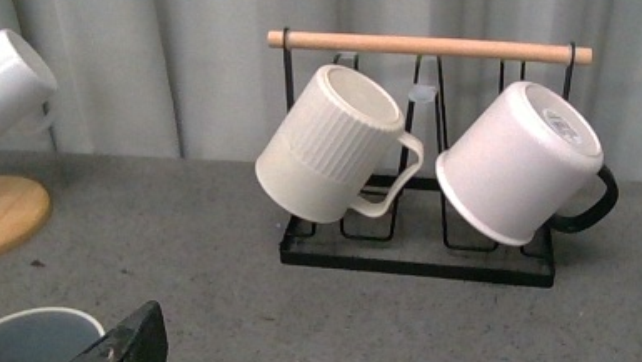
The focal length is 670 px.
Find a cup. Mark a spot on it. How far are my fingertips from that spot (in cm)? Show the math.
Where the fingertips would meet: pixel (423, 318), depth ≈ 10.0 cm
Cup: pixel (342, 124), depth ≈ 46.8 cm
Forward = object depth - fingertip depth = 46.8 - 10.0 = 36.8 cm
Right of the fingertips ≈ -2.8 cm
Down from the fingertips ≈ -5.4 cm
Straight-line distance = sqrt(forward^2 + right^2 + down^2) = sqrt(36.8^2 + (-2.8)^2 + (-5.4)^2) = 37.3 cm
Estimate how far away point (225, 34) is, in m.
0.64
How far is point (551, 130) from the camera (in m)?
0.45
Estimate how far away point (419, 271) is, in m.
0.54
